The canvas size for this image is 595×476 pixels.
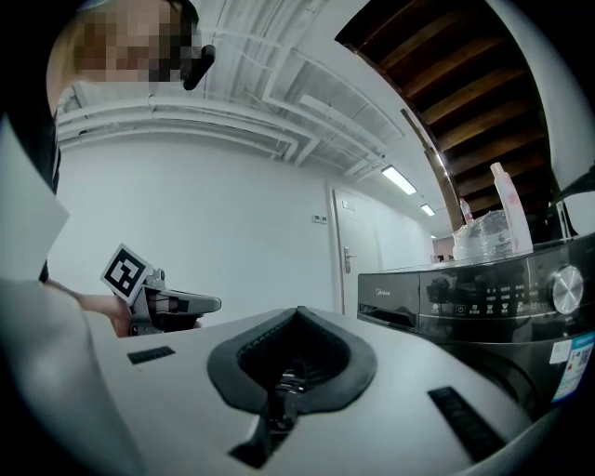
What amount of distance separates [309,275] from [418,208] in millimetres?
4094

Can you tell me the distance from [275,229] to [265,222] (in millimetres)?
121

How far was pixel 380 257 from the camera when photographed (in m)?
2.111

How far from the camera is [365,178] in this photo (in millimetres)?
2402

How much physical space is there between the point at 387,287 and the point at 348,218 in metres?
1.725

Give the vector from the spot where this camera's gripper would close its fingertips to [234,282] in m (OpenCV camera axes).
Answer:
(-0.532, 0.310, 1.001)

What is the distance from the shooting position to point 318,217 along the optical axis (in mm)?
1683

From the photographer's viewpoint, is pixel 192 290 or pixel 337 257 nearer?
pixel 192 290

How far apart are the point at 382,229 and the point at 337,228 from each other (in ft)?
3.780

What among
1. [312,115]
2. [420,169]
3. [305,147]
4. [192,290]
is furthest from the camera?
[420,169]

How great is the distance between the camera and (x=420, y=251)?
3.112 metres

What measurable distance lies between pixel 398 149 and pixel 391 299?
2352 millimetres

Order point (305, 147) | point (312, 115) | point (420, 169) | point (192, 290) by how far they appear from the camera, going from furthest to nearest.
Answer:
point (420, 169), point (305, 147), point (312, 115), point (192, 290)

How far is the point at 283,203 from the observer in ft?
4.908

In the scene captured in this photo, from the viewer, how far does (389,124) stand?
4.226 feet

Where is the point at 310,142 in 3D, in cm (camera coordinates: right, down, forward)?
(14.2, -106.6, 135.7)

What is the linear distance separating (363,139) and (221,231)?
6.379 feet

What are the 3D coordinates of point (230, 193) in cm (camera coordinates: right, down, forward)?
(-66.0, -44.5, 124.7)

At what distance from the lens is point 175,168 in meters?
1.028

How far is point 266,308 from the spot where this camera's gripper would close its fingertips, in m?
1.241

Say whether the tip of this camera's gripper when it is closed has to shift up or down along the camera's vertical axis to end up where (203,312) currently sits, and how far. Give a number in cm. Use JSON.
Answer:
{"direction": "down", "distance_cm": 6.7}

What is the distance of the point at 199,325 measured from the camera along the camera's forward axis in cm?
20.2

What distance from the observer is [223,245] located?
44.46 inches

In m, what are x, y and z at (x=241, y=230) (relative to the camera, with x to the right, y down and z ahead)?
(-0.521, -0.087, 1.231)

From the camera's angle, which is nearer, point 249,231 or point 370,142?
point 249,231

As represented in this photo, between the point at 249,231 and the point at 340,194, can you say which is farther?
the point at 340,194

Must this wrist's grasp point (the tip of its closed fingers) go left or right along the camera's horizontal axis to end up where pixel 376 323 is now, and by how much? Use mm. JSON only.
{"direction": "right", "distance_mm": 216}
